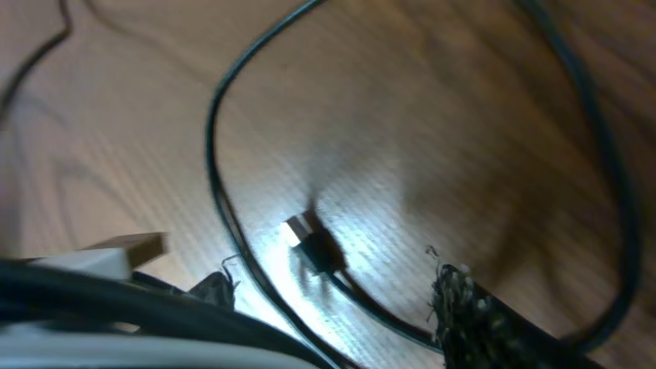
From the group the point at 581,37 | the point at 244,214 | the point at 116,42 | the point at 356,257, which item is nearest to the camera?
the point at 581,37

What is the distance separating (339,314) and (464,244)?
0.070m

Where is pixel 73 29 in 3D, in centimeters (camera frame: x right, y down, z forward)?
(-18.6, -11.4, 24.4)

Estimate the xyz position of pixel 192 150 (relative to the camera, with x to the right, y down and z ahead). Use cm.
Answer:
(-8.0, -2.0, 20.1)

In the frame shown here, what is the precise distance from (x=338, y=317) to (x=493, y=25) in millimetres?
149

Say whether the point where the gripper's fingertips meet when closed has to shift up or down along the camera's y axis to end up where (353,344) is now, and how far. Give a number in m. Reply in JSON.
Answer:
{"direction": "down", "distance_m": 0.045}

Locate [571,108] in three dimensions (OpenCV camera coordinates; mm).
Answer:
(94, -28, 125)

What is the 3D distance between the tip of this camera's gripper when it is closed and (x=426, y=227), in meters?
0.071

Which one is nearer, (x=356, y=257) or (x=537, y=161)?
(x=537, y=161)

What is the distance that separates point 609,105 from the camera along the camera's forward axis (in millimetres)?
120

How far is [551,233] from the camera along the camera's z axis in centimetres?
12.9

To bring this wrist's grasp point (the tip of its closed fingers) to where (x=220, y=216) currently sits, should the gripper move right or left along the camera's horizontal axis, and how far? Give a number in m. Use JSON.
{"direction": "left", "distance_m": 0.060}

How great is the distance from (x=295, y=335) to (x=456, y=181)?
0.373ft

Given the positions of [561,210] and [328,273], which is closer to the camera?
[561,210]

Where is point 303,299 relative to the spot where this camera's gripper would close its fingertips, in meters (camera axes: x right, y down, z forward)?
(-0.011, 0.026, 0.079)

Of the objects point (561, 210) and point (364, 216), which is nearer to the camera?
point (561, 210)

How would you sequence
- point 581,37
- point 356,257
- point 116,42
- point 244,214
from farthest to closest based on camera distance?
point 116,42 > point 244,214 > point 356,257 > point 581,37

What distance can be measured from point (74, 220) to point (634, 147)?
332mm

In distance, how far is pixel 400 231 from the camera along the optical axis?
0.500 ft

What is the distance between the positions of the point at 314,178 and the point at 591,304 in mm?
125

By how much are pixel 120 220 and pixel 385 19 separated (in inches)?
8.38

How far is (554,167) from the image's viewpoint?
128 millimetres

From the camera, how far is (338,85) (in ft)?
0.532

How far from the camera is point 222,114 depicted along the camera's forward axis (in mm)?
191

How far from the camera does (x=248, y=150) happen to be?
0.606ft

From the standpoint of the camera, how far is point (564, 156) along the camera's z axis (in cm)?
12.6

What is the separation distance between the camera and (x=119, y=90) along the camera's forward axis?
0.741 ft
